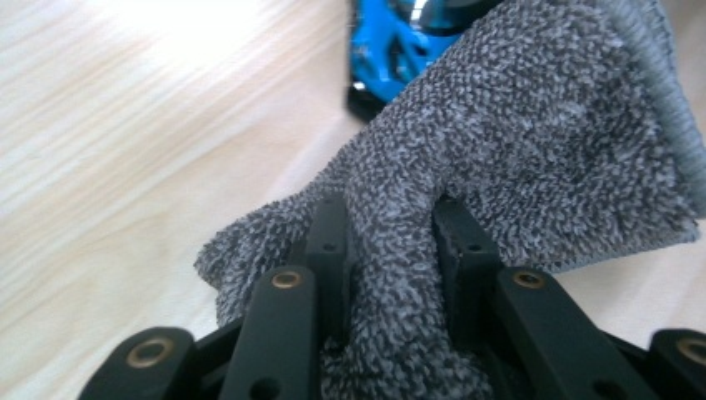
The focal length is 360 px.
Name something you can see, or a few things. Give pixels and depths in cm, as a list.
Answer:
- bunched grey cloth (518, 135): 9.3 cm

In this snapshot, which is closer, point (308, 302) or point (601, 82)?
point (308, 302)

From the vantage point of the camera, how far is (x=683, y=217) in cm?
8.2

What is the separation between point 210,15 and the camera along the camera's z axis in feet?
0.531

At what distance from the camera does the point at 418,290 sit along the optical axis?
0.076m

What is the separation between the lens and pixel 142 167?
135 millimetres

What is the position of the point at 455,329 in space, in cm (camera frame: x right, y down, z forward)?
(2.1, 2.6, 7.4)

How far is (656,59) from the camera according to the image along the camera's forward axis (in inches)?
3.22

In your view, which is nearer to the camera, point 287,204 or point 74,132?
point 287,204

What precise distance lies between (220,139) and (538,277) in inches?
4.65

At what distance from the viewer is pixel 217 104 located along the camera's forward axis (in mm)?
145

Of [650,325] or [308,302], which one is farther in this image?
[650,325]

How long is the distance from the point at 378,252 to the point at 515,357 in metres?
0.033

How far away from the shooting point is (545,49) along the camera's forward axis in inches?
3.47

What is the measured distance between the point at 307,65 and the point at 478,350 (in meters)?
0.126

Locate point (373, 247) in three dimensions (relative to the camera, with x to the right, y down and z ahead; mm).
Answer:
(5, 11, 82)

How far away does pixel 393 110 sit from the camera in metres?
0.096

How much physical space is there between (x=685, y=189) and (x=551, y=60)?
4.2 centimetres
